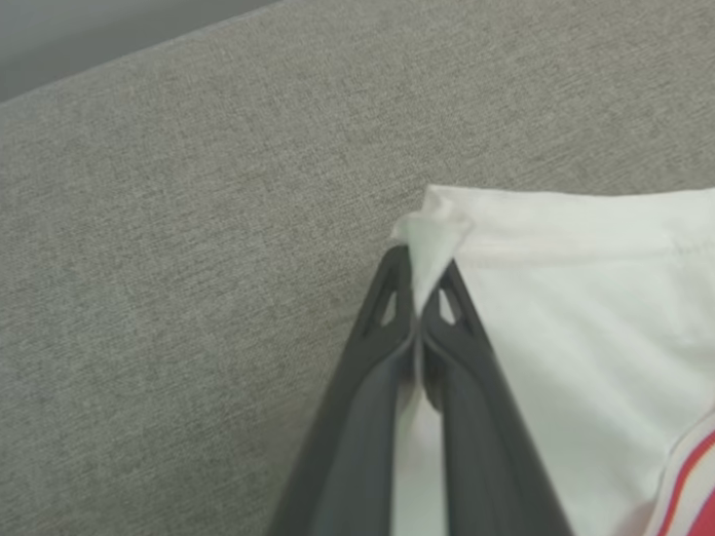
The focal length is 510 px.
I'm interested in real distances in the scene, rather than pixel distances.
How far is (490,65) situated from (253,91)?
0.092 meters

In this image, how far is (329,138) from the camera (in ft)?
0.581

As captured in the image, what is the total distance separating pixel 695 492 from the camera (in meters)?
0.137

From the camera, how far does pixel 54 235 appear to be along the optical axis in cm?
17.0

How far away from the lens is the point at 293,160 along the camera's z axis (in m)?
0.175

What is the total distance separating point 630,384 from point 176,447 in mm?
132

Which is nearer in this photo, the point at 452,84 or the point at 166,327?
the point at 166,327

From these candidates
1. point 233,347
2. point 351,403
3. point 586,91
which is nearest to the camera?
point 351,403

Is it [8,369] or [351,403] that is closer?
[351,403]

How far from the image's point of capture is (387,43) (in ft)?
0.631

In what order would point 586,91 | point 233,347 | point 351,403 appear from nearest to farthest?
point 351,403 → point 233,347 → point 586,91

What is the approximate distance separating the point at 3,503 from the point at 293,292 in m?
0.098

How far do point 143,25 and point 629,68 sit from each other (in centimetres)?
39.5

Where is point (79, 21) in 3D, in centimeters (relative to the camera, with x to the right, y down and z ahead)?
(-22.5, -20.0, 40.2)

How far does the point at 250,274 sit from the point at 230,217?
0.071ft

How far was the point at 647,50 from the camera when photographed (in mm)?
185

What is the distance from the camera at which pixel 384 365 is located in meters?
0.076

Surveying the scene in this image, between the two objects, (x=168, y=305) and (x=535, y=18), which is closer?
(x=168, y=305)

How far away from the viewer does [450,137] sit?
17.5 cm

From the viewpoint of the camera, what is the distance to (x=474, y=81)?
0.601 ft

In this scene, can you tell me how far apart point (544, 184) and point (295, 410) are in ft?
0.360

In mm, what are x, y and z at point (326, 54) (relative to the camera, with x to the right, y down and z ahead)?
(-12, -84, 192)

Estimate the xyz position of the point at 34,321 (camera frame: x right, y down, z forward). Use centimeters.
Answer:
(-9.9, 1.6, 16.1)
